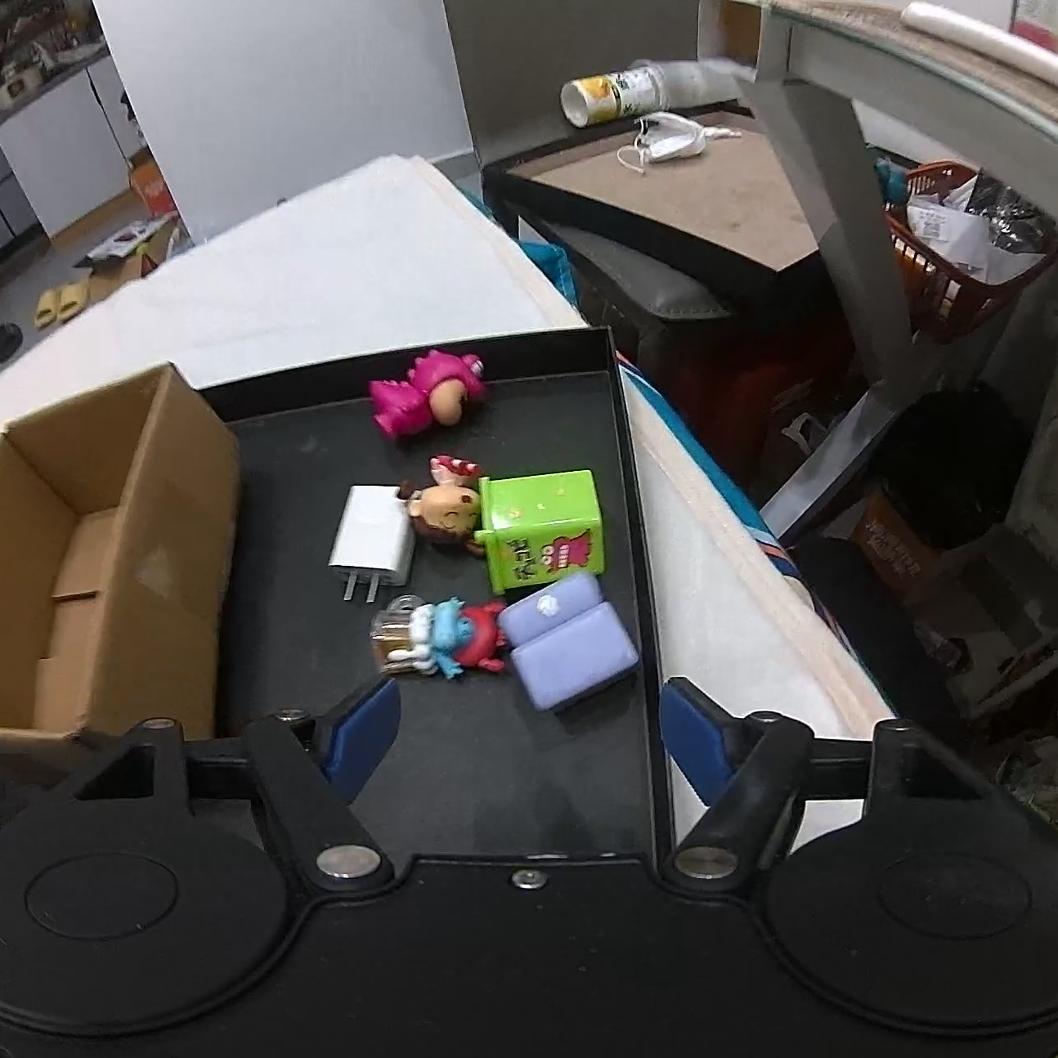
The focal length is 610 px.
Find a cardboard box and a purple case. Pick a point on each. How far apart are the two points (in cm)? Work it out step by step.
Cardboard box: at (73, 625), depth ≈ 30.0 cm
Purple case: at (564, 599), depth ≈ 23.4 cm
Difference in the image plane ≈ 29.9 cm
Depth difference = 30.0 − 23.4 = 6.6 cm
Distance = √(difference in the image plane² + depth difference²) = √(29.9² + 6.6²) = 30.6 cm
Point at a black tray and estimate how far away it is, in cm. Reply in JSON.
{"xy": [482, 773], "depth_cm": 24.9}
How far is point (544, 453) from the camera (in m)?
0.33
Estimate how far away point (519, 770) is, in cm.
24.8
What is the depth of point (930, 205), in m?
0.38
